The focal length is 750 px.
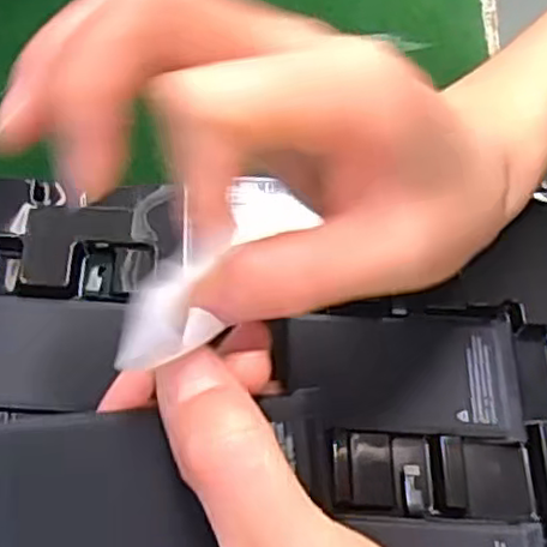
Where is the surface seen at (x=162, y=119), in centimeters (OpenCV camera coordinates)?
(-2.4, -3.3, 15.9)

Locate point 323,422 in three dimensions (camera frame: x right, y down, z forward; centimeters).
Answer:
(1.8, 5.4, 28.7)

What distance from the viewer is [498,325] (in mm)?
306

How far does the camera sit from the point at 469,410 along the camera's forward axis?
11.49 inches

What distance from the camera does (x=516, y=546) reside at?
27.6 cm

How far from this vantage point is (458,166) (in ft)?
0.634

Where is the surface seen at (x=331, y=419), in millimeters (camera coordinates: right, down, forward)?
(21, 53, 289)

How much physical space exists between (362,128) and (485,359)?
155 mm

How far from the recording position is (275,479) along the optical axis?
0.156 m

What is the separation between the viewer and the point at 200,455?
6.15 inches

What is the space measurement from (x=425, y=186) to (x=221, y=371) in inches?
2.66

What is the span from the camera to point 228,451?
0.510 ft

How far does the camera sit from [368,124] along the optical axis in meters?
0.174

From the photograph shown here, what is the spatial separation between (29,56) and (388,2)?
11.47 inches

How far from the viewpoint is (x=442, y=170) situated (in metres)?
0.190
